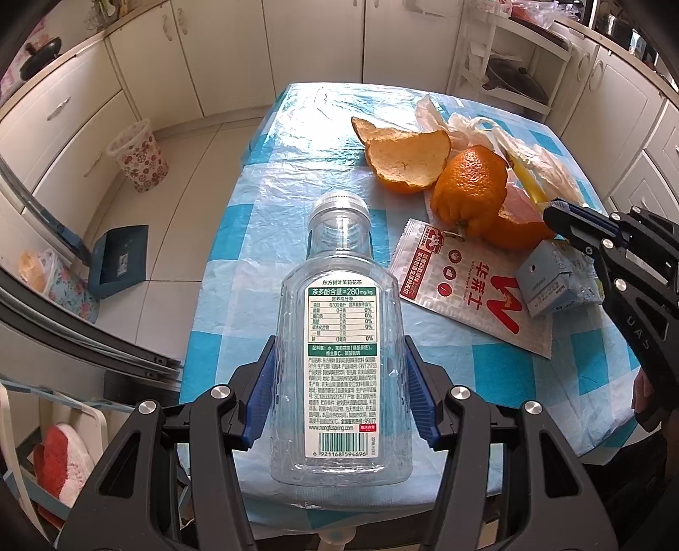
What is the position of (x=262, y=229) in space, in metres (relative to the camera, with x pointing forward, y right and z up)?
(0.200, -0.060, 0.037)

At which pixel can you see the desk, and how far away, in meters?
[263, 238], 0.196 meters

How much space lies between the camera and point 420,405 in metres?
0.08

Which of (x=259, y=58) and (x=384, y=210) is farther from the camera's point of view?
(x=259, y=58)

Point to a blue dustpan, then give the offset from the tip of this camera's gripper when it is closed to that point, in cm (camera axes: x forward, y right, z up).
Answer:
[119,262], offset (54.4, -75.7, 7.8)

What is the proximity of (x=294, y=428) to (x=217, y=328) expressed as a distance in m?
0.11

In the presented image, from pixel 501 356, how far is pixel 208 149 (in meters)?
1.21

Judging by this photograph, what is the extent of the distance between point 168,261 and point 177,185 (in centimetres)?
36.5

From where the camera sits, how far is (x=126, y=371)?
37.3 cm

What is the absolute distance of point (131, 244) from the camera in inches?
27.84

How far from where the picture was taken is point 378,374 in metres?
0.09

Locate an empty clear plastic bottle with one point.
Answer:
[339, 339]

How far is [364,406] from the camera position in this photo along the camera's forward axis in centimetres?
8.3

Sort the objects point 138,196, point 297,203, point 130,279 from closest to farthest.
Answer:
1. point 297,203
2. point 130,279
3. point 138,196

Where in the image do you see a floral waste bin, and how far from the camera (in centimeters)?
[137,155], 69.7 centimeters

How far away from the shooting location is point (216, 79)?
794mm

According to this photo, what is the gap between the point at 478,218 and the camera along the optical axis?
0.17m

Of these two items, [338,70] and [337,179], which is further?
[338,70]

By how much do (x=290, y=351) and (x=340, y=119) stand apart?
284mm

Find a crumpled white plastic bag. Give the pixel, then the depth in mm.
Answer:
(509,144), 132 mm

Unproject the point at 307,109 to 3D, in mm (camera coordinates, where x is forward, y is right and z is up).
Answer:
(290, -40, 215)

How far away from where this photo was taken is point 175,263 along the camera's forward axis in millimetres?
686

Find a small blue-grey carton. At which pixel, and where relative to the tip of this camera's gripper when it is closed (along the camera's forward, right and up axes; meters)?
[552,280], offset (0.003, 0.146, 0.031)
